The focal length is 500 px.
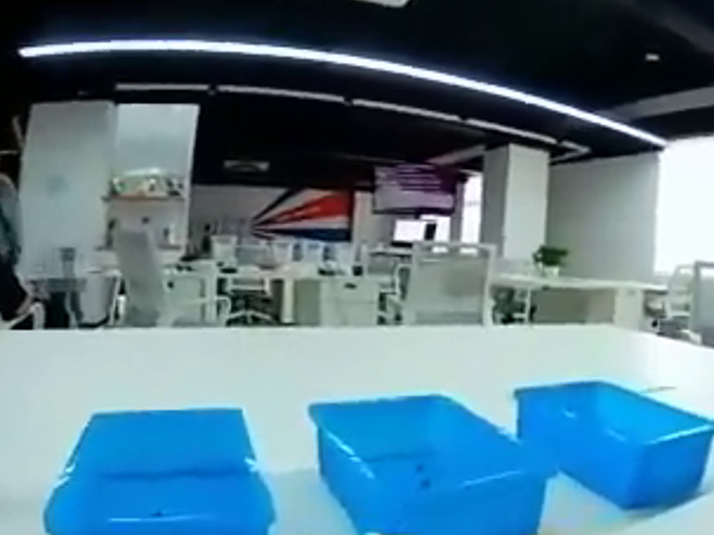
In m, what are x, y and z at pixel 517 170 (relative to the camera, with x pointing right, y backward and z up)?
(1.644, -4.943, 1.037)

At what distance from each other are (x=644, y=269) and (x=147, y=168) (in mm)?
4764

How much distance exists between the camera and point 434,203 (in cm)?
341.1

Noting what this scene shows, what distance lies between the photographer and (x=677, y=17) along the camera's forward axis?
7.993 feet

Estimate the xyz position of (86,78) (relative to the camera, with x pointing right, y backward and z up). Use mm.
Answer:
(-2742, -4135, 1886)

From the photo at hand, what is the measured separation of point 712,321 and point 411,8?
8.687 feet

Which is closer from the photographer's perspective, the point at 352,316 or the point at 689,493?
the point at 689,493

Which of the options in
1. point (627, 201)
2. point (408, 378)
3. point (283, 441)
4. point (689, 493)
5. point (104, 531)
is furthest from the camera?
point (627, 201)

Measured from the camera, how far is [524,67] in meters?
3.770

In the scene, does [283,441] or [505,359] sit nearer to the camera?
[283,441]

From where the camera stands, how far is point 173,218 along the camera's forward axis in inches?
149.70

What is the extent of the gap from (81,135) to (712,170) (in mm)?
6336

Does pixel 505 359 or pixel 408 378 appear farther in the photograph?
pixel 505 359

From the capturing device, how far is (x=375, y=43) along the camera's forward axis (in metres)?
3.601

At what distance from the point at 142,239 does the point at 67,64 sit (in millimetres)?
2962

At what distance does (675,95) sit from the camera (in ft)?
12.469

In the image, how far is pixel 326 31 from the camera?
344.0cm

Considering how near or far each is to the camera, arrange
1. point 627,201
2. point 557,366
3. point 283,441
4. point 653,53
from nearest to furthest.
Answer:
1. point 283,441
2. point 557,366
3. point 653,53
4. point 627,201

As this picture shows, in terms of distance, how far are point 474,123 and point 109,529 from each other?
17.482 ft

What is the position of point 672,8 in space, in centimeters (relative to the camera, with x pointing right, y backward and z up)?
(186.6, -234.8, 172.1)

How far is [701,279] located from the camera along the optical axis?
6.212 ft

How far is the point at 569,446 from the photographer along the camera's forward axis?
0.364m

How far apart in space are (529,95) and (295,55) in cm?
215.1
